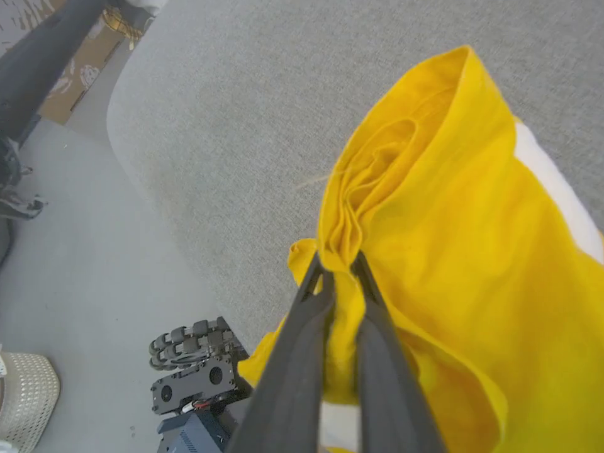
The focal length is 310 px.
| real distance point [491, 278] to point [289, 92] | 16 centimetres. |
| camera-to-point [14, 77] distance | 14 centimetres. |
| deeper of point [173, 214] and point [118, 132] | Point [118, 132]. |
